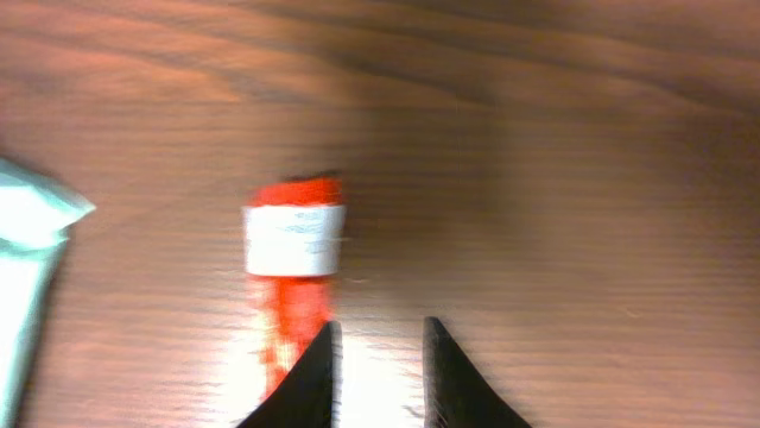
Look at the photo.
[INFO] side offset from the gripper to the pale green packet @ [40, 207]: 127 mm to the left.
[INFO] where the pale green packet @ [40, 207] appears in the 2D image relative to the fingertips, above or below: Above.
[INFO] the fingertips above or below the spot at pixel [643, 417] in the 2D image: Above.
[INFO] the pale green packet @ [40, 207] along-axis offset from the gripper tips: 59 mm.
